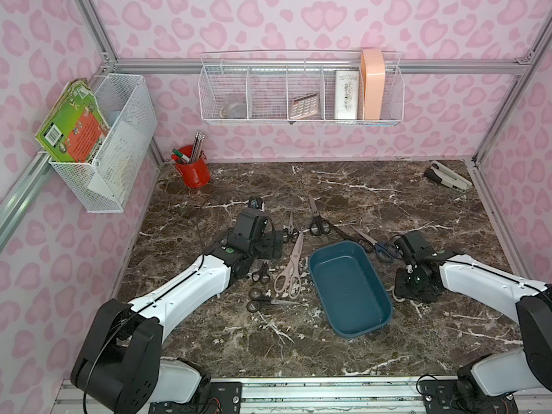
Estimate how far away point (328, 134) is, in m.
1.188
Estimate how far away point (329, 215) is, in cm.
107.9
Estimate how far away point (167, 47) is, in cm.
94.6
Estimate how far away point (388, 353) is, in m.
0.813
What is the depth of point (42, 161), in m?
0.690
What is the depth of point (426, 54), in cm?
96.9
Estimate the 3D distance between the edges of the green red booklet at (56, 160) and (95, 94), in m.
0.183
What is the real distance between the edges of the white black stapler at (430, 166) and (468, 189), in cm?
14.2
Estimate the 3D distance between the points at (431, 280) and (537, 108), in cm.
67.9
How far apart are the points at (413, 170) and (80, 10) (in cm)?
109.4
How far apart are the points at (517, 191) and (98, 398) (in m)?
1.185
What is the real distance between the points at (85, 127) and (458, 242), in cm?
105.0
